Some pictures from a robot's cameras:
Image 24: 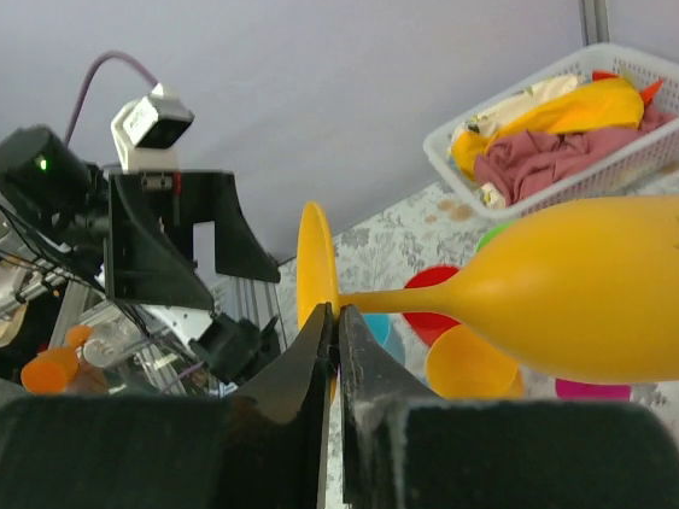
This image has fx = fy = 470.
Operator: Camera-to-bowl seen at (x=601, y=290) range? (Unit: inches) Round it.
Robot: 6
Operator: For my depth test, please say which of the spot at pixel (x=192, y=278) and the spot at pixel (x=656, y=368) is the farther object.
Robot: spot at pixel (x=192, y=278)
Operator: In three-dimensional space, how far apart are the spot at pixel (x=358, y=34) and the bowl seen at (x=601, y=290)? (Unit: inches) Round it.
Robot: 27
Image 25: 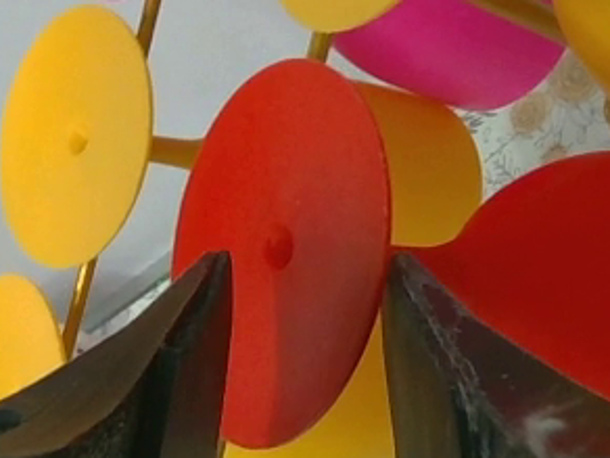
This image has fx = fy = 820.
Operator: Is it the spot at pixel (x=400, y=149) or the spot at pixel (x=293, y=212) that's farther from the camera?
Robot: spot at pixel (x=400, y=149)
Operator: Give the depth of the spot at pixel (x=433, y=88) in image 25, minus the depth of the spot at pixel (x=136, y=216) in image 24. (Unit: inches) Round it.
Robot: -3
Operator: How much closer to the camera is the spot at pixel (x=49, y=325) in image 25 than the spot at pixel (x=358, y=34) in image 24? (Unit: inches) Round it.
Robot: 21
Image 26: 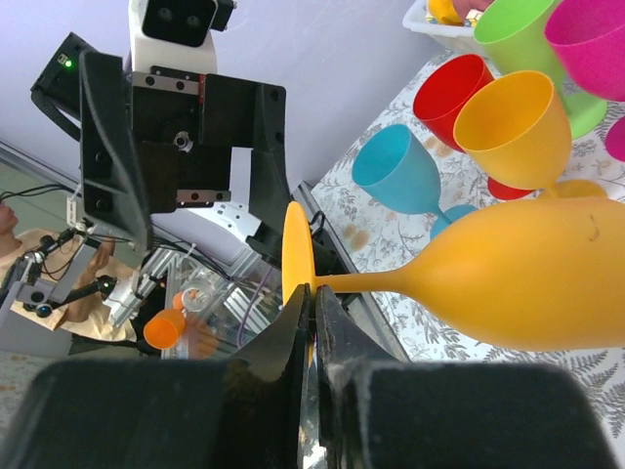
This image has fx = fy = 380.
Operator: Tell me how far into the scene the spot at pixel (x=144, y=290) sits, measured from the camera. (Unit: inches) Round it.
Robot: 55
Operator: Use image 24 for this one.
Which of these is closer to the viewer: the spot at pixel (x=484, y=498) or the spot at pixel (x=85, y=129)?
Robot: spot at pixel (x=484, y=498)
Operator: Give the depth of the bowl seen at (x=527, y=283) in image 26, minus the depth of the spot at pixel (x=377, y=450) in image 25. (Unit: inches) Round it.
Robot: -5
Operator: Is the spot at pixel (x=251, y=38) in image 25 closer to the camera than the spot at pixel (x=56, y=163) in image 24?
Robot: nope
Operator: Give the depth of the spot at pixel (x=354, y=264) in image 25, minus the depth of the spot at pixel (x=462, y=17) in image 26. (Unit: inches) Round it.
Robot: -17
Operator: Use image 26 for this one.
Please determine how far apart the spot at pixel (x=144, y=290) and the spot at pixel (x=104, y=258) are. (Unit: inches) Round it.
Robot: 10
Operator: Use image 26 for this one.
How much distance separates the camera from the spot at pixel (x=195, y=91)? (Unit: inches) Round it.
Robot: 11
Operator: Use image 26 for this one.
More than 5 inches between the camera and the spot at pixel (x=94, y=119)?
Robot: yep
